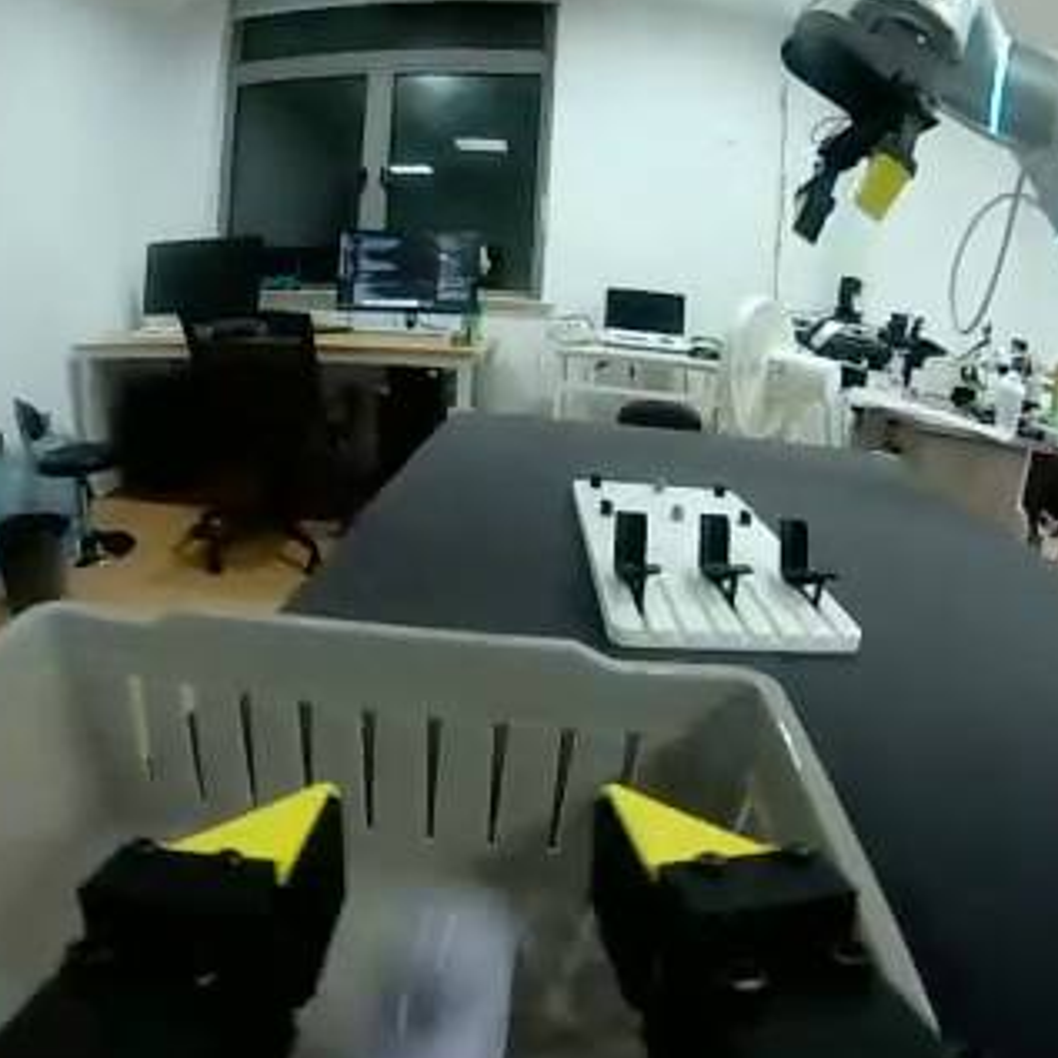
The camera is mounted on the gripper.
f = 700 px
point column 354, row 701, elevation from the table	2.2 inches
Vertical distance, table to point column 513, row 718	2.2 inches
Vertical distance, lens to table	6.9 inches
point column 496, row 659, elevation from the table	2.9 inches
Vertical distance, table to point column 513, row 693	2.5 inches
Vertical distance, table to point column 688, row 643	0.0 inches
